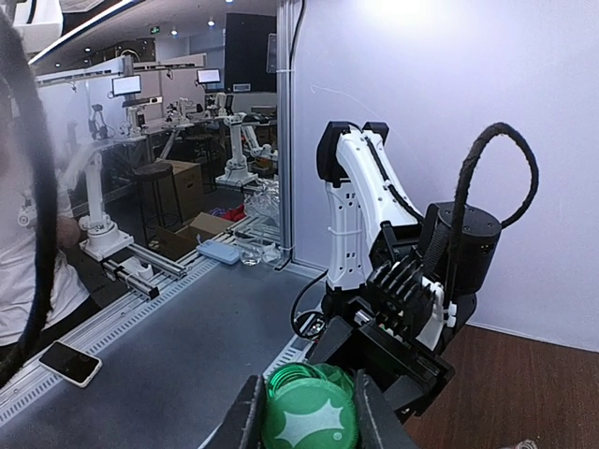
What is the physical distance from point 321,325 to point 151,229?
2.299 m

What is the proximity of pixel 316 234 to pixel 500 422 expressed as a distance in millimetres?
627

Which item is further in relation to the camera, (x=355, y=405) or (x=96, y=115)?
(x=96, y=115)

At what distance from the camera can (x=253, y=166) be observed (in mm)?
1488

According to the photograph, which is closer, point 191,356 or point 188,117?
point 191,356

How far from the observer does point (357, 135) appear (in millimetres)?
435

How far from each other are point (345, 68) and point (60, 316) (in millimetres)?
997

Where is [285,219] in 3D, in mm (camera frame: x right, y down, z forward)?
(-49, -8, 858)

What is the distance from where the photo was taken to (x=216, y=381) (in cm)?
53.6

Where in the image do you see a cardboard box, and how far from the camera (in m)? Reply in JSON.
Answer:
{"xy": [201, 227], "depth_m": 1.847}

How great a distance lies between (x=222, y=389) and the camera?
20.45 inches

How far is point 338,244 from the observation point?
54.5cm

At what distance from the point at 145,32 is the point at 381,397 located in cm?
527.5

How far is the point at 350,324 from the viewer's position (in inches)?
9.15

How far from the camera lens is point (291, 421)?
78 mm

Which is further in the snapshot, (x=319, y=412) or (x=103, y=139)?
(x=103, y=139)

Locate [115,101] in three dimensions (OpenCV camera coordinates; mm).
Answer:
(-1980, -1272, 2769)

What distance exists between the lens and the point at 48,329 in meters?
0.651
